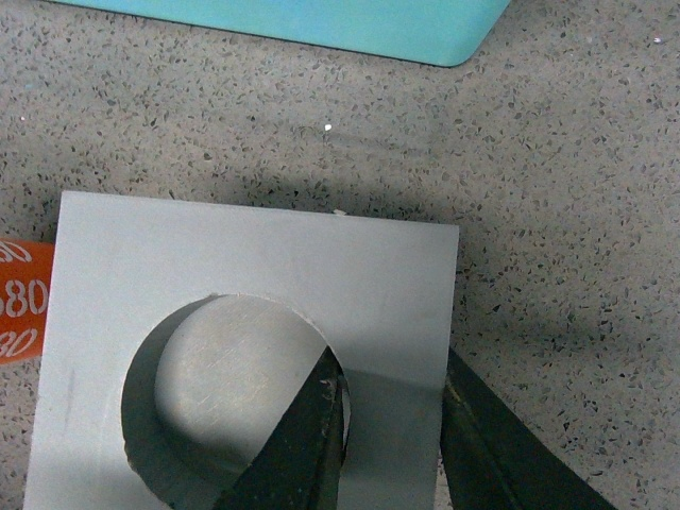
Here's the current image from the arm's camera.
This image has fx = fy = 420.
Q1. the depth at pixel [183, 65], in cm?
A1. approximately 17.4 cm

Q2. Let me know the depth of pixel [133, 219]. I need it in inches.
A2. approximately 3.6 in

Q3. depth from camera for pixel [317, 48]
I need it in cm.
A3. approximately 17.2 cm

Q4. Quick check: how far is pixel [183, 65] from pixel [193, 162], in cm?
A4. approximately 4.1 cm

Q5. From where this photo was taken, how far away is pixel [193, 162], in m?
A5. approximately 0.173 m

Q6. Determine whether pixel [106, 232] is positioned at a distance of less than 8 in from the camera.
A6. yes

